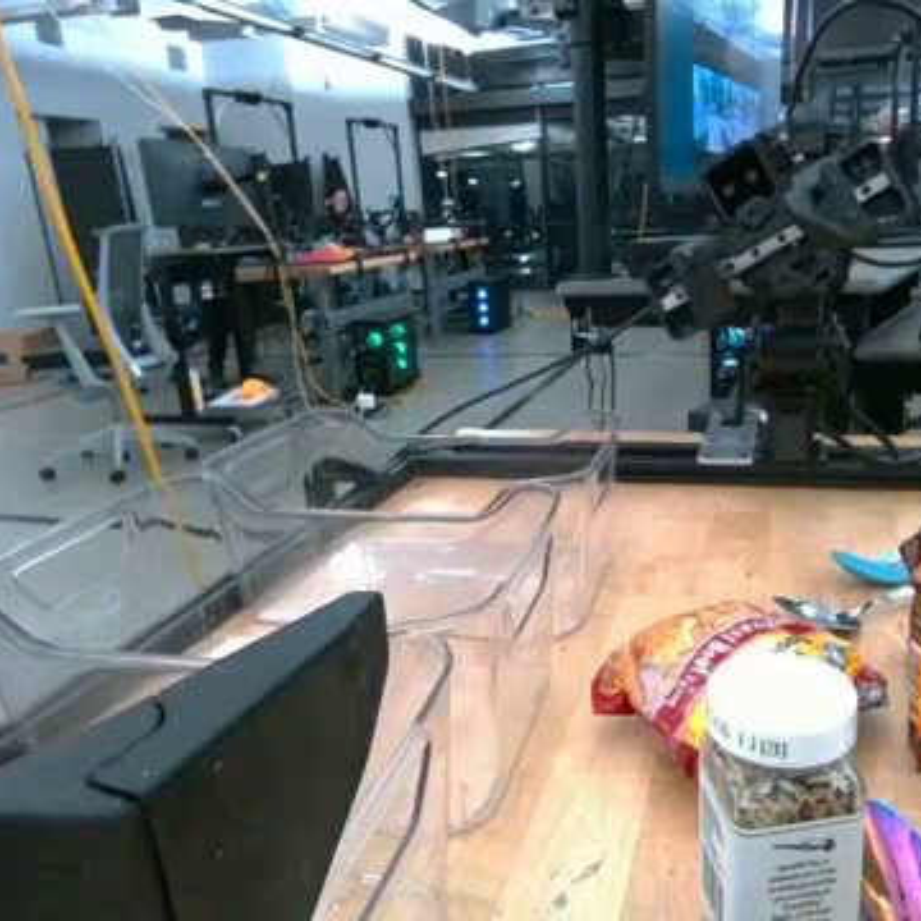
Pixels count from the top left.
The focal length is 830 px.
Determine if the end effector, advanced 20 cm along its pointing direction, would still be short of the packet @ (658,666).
yes
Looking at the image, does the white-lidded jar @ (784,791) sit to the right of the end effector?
yes
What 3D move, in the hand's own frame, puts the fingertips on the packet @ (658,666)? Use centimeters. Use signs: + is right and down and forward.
(2.9, 17.6, 25.5)
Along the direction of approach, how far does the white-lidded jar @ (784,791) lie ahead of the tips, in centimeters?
9.7
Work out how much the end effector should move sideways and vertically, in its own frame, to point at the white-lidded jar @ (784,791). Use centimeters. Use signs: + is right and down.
(4.9, 11.4)
